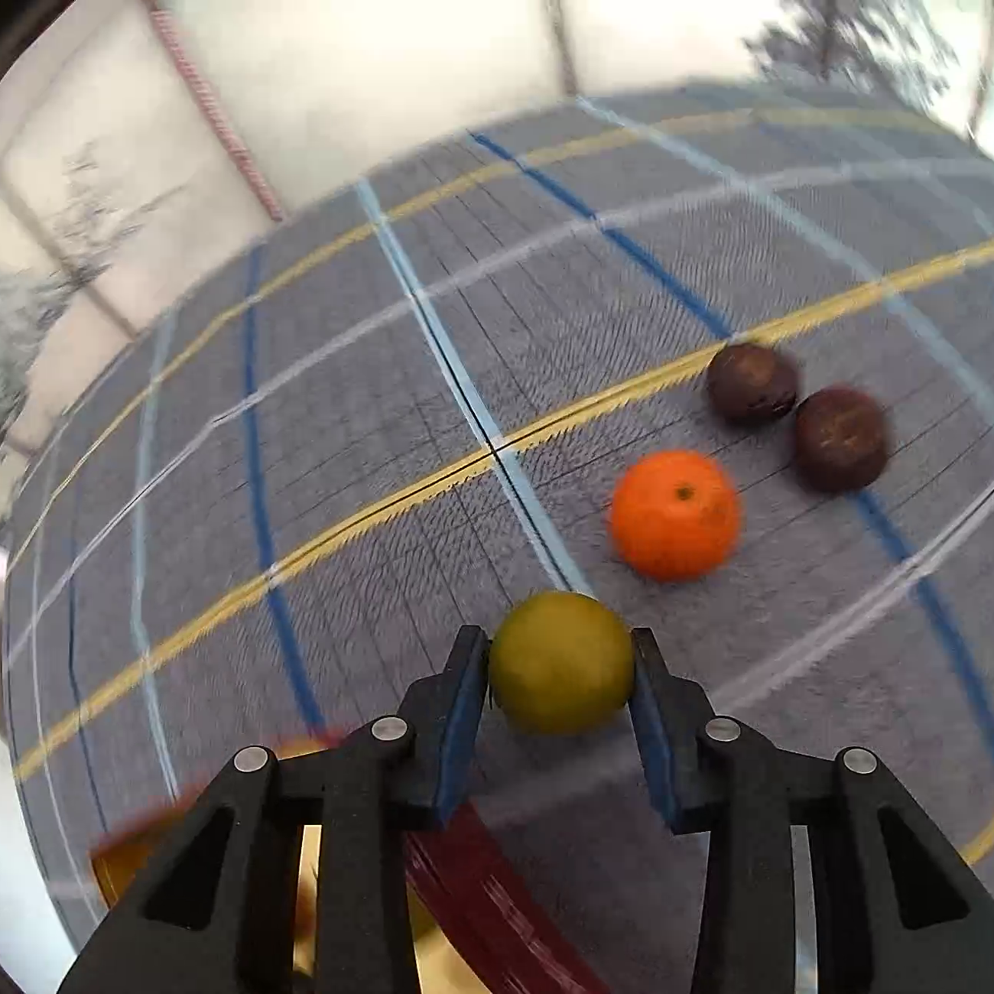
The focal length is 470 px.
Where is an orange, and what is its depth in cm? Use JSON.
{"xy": [674, 513], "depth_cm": 11.8}
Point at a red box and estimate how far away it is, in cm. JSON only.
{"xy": [491, 911], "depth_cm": 8.5}
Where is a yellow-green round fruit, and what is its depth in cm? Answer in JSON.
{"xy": [561, 662], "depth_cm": 10.1}
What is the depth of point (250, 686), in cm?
14.7
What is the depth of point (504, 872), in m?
0.107
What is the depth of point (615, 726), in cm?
12.6
